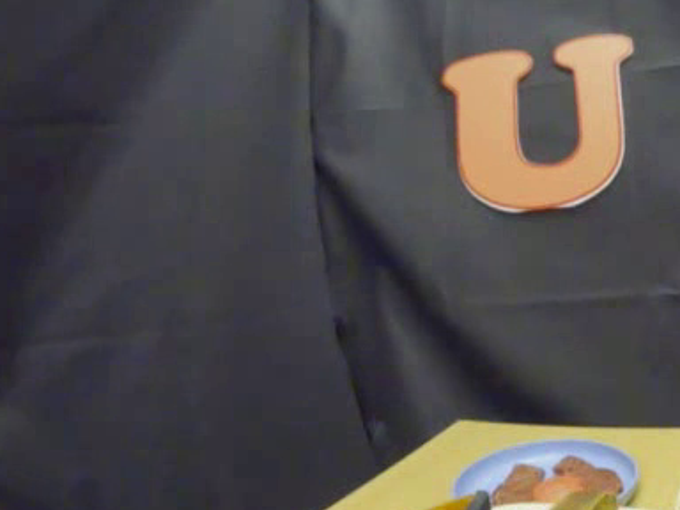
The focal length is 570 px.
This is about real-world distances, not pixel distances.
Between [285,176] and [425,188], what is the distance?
250 millimetres

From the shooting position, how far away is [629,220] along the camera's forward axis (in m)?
0.752

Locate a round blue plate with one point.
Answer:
(544, 457)

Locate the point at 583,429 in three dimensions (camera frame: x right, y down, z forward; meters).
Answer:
(0.326, 0.291, 0.727)

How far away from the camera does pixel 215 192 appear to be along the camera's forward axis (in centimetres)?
90.3

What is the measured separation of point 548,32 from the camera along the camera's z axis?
32.72 inches

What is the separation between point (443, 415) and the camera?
37.56 inches

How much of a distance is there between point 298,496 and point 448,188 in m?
0.641

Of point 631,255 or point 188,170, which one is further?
point 188,170

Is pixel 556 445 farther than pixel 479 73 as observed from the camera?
No

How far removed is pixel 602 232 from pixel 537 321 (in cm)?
18.9

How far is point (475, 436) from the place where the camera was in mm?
807

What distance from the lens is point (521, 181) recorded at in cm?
85.4

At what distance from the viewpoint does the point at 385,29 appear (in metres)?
0.986

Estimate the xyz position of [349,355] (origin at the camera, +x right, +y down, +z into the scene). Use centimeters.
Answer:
(0.9, 19.7, 101.0)

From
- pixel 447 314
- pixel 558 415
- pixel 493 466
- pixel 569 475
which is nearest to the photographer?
pixel 569 475

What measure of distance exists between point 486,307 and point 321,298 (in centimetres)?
29.2

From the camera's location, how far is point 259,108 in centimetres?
96.6
